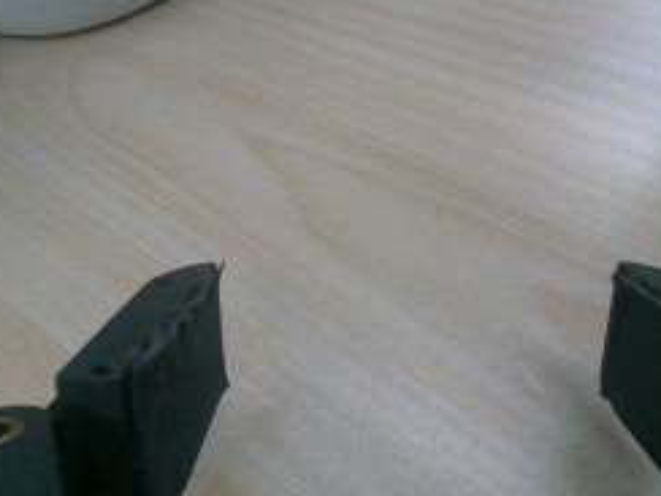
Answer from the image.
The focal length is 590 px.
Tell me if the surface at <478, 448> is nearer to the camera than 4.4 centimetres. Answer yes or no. no
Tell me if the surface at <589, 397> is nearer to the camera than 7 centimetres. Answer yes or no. no
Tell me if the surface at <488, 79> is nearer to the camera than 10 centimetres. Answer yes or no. no
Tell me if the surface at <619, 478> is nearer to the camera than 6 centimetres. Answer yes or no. no
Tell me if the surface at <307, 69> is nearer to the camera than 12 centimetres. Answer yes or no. no
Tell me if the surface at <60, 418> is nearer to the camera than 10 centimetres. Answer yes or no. yes
